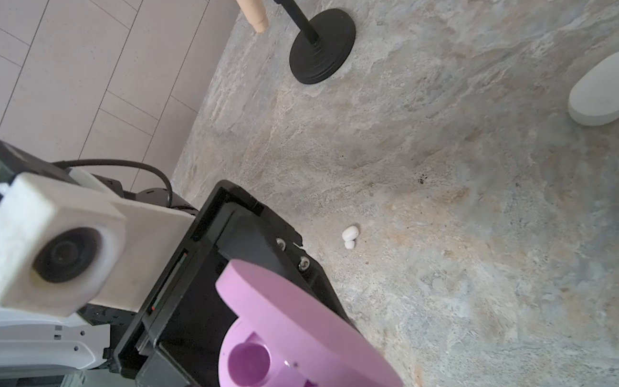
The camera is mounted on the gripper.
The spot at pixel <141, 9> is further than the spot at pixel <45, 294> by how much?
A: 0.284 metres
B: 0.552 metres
B
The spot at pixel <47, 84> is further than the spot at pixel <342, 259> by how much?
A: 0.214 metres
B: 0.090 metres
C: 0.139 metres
C
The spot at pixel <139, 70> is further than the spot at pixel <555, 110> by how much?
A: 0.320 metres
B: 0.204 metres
A
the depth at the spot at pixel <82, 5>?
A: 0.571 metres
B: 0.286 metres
A
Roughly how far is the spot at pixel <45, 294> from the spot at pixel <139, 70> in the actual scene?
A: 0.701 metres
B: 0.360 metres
A
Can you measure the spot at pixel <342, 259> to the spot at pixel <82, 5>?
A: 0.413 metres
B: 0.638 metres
B
